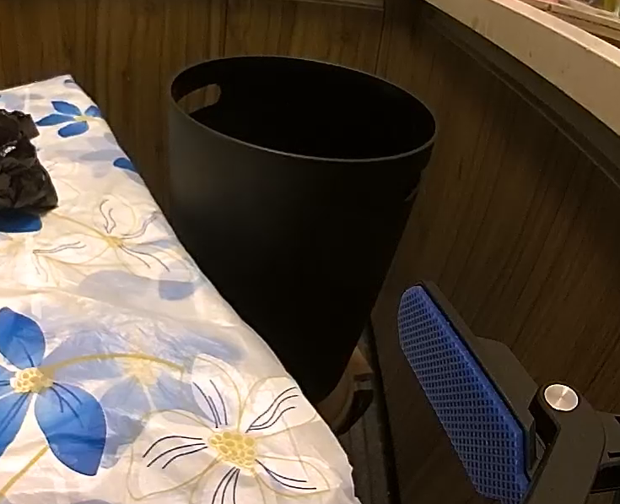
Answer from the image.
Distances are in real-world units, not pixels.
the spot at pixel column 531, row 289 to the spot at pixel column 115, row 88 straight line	32.0 inches
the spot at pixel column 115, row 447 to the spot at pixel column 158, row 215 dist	8.3 inches
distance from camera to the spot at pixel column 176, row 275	12.8 inches
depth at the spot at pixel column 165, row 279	12.6 inches
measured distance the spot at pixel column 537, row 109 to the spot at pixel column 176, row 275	16.2 inches
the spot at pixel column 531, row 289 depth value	20.0 inches
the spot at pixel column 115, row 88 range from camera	35.7 inches
